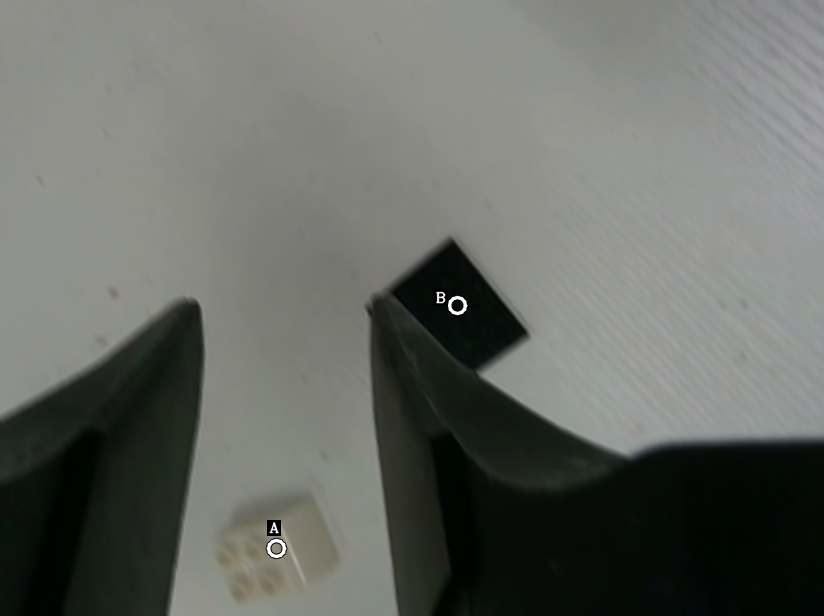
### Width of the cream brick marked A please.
50 millimetres

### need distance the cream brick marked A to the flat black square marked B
133 millimetres

